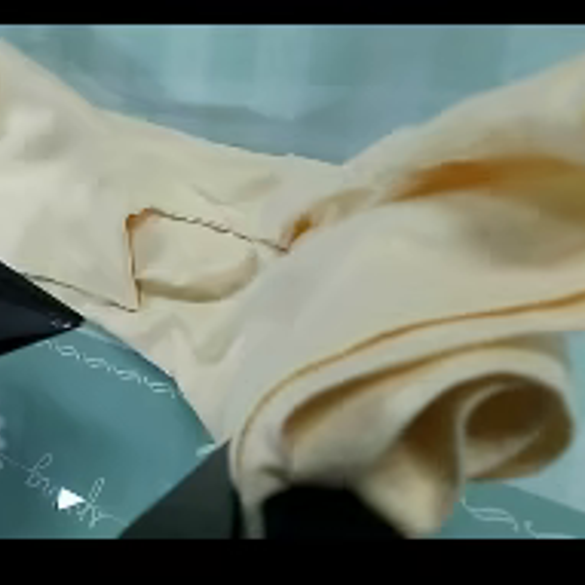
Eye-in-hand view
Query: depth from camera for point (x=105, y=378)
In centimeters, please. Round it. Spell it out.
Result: fifty-four centimetres
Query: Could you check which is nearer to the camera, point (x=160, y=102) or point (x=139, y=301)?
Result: point (x=139, y=301)
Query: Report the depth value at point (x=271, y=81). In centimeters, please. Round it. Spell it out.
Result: forty-four centimetres
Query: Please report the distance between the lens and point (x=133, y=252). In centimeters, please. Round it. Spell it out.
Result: forty-two centimetres
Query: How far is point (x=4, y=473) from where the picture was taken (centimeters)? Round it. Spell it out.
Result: sixty-one centimetres
